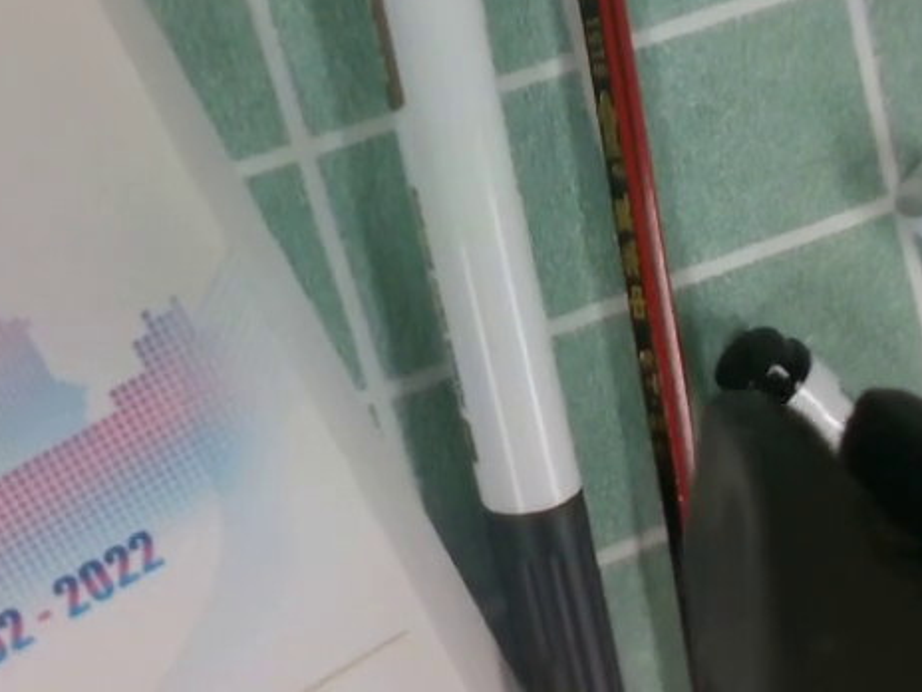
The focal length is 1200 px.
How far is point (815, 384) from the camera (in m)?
0.180
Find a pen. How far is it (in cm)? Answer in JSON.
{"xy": [458, 235], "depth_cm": 16.6}
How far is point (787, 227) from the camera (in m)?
0.187
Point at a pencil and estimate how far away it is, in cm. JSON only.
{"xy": [618, 134], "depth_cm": 17.6}
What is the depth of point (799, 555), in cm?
8.0
